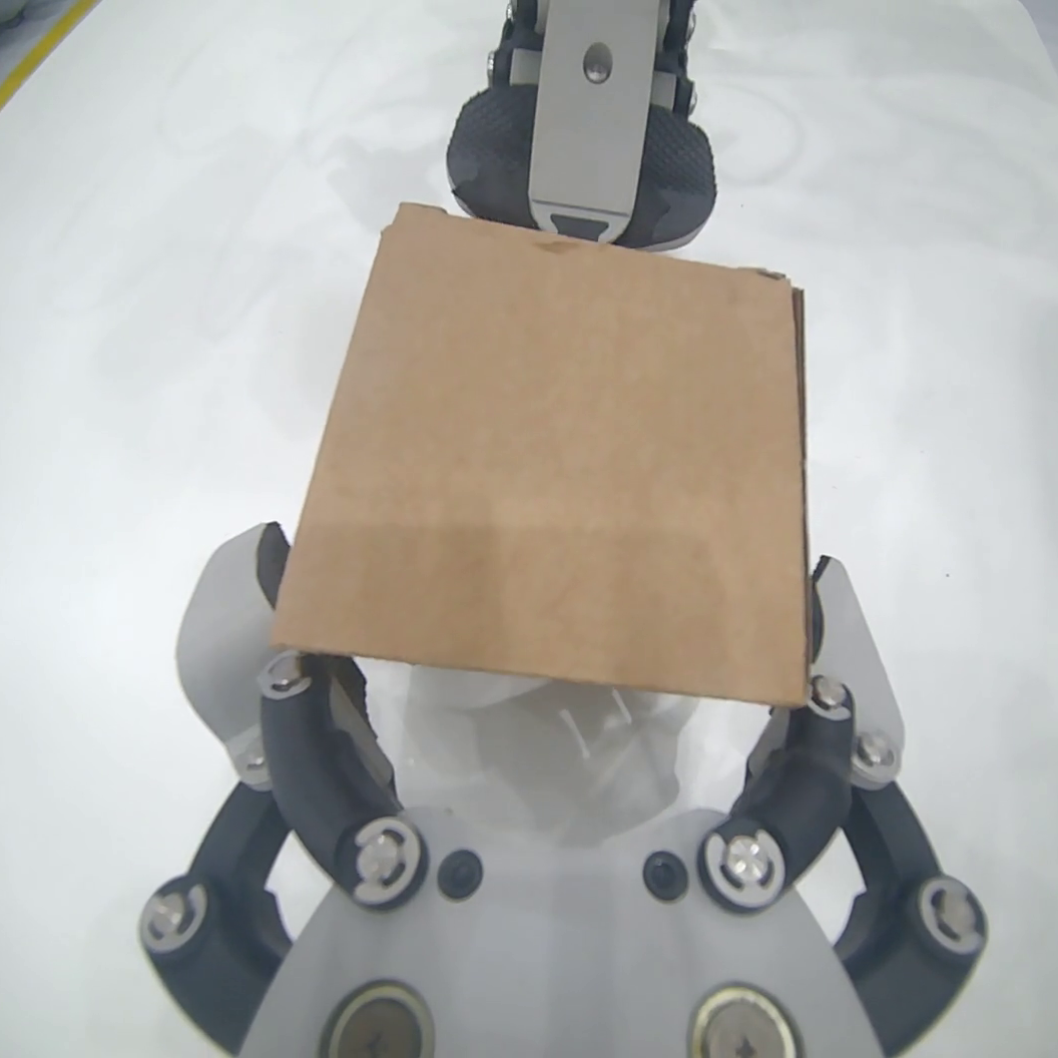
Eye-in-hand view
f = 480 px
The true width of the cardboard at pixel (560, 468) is 3.2 inches.
